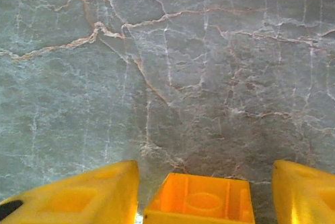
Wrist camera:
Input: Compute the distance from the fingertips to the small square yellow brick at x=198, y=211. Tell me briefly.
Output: Looks like 16 millimeters.
